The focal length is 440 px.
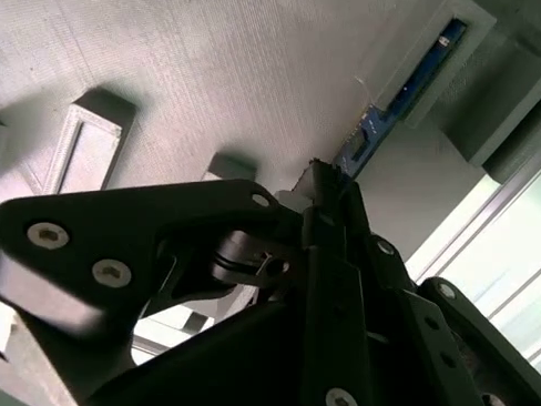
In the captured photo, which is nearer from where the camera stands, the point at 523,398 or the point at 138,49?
the point at 523,398

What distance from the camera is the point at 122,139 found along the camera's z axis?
153 millimetres

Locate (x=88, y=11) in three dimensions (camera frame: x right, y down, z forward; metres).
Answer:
(-0.056, -0.058, 0.139)

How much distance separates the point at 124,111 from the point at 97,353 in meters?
0.099

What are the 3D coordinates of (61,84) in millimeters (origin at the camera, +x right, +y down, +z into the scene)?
(-70, -39, 152)

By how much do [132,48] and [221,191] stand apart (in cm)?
6.4

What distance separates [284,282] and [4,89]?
4.74 inches

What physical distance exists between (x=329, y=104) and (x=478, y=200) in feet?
0.238

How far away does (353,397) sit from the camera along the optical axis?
67mm

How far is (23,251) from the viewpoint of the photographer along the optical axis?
72 mm

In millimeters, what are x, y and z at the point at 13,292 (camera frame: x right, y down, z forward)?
(-41, 15, 72)

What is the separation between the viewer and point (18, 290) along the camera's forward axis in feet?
0.235

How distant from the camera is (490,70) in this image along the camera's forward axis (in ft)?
0.457

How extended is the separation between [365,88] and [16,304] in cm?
10.9

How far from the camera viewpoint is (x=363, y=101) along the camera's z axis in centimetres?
14.8

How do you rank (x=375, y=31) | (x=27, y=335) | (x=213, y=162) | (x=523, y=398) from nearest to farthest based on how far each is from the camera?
(x=27, y=335) < (x=523, y=398) < (x=375, y=31) < (x=213, y=162)

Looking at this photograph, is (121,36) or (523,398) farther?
(121,36)

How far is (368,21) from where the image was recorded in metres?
0.136

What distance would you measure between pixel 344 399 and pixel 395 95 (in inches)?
3.41

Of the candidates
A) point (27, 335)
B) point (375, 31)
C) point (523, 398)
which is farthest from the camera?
point (375, 31)

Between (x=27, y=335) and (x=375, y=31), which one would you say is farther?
(x=375, y=31)

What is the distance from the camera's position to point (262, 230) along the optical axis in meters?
0.113

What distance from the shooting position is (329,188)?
14.2cm
